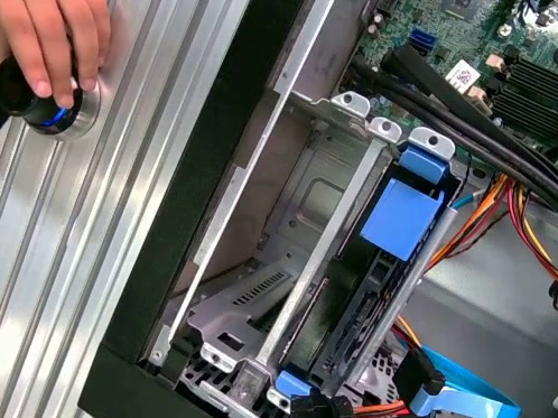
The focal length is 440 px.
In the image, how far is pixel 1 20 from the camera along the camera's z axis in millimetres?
331

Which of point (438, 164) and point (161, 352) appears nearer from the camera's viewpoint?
point (438, 164)

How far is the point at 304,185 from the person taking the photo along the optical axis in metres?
0.338

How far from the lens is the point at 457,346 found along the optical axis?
314mm

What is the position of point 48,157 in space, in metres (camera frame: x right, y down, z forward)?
(-0.208, -0.046, 0.407)

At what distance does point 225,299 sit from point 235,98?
0.116 m

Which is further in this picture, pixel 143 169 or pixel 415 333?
pixel 143 169

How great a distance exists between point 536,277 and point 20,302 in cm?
44.8

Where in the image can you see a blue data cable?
(461, 388)

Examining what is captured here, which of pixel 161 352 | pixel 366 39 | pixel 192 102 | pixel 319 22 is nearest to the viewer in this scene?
pixel 319 22

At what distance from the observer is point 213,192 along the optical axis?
174mm

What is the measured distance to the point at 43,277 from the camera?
41.8 centimetres

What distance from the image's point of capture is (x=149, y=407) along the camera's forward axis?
0.189m

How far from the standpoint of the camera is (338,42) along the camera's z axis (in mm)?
277

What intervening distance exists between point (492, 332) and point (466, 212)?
0.290 ft

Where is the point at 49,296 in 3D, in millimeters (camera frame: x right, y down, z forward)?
(-215, 82, 417)

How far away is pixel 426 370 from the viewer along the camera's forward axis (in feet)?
0.433

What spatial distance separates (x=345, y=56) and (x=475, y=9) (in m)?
0.087

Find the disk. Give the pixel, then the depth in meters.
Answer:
(382,251), 0.177 meters
